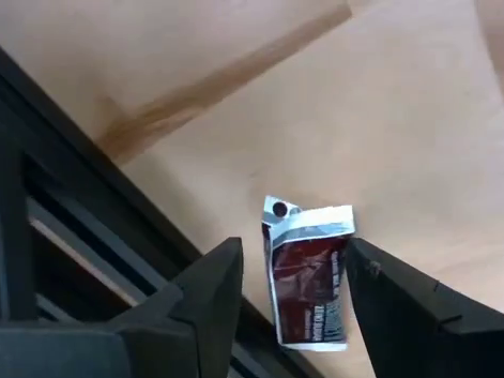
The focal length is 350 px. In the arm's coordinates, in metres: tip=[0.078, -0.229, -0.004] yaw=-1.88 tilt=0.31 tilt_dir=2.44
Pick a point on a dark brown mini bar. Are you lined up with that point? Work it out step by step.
Dark brown mini bar: pixel (309, 283)
Spot straight below the gripper: (299, 247)
Error right in the picture ~ 0.005 m
Error up in the picture ~ -0.014 m
Picture right, in the arm's axes = (cos(yaw), sin(yaw)) = (cos(-1.88), sin(-1.88)) = (-0.304, -0.953)
Picture up, in the arm's axes = (-sin(yaw), cos(yaw)) = (0.953, -0.304)
Move = error right * picture right + error up * picture up = 0.005 * (-0.304, -0.953) + (-0.014) * (0.953, -0.304) = (-0.015, -0.001) m
New position = tip + move = (0.078, -0.229) + (-0.015, -0.001) = (0.063, -0.230) m
Length of the move = sqrt((-0.015)**2 + (-0.001)**2) = 0.015 m
Lined up (within 0.02 m)? 0.015 < 0.02, so yes
